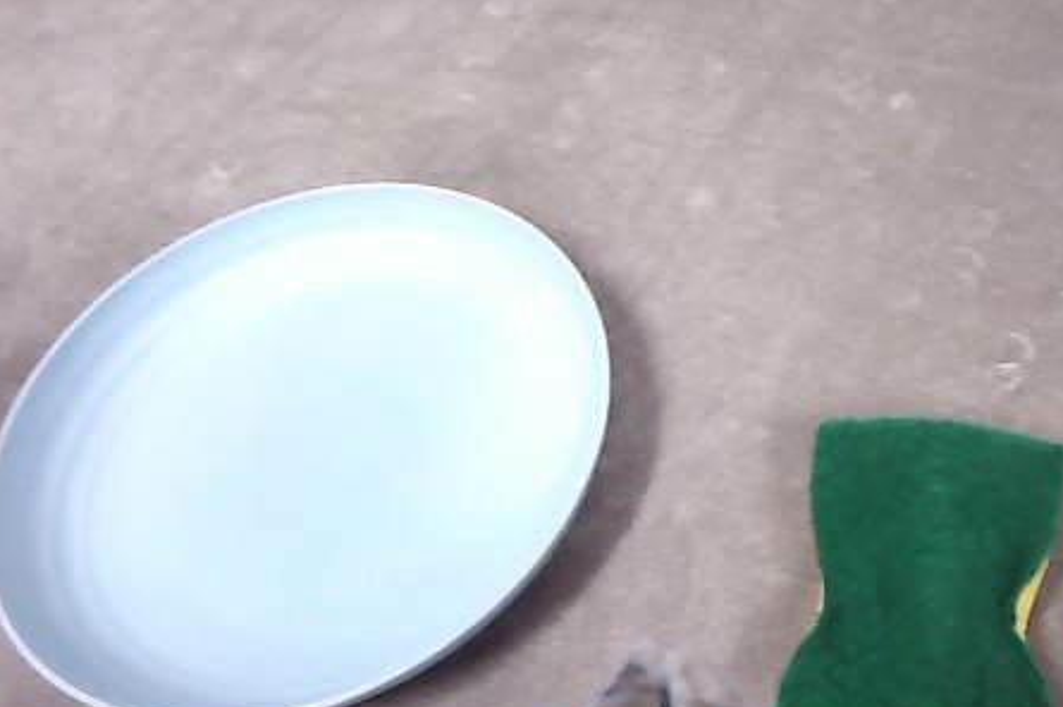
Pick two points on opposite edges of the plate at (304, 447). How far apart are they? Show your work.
Actual size ≈ 19.6 cm
Edges: (15, 644), (575, 270)
Size in pixels = √((575 - 15)² + (644 - 270)²) = 673 px
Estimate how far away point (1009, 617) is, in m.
0.267
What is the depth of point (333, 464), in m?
0.348
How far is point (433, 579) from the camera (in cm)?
31.9
